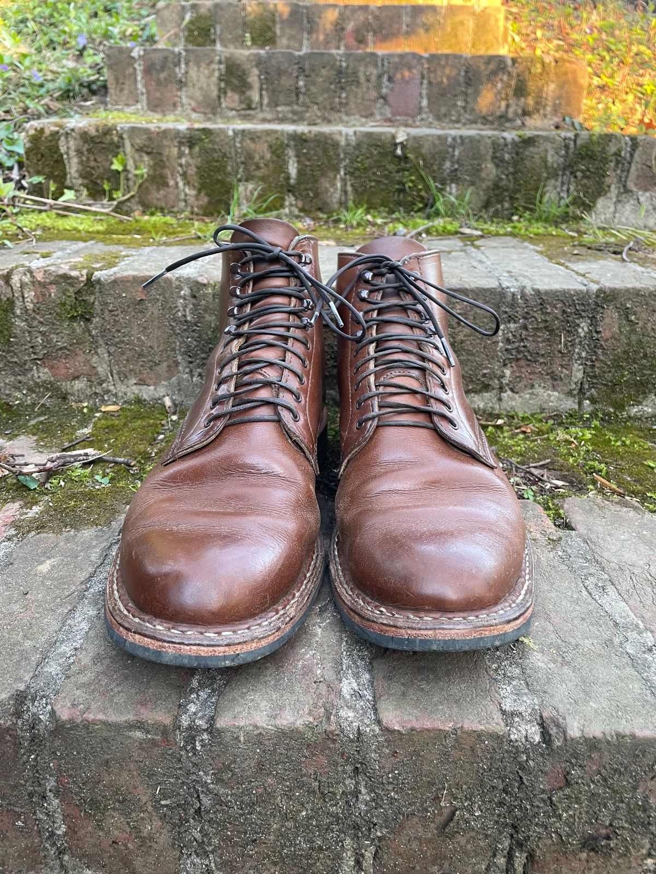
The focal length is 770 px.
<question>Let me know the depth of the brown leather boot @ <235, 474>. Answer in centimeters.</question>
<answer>about 45.4 cm</answer>
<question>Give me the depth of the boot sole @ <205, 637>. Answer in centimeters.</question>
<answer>about 38.2 cm</answer>
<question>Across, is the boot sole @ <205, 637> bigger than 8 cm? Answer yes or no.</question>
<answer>yes</answer>
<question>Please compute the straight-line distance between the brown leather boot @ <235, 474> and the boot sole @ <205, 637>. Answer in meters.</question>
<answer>about 0.106 m</answer>
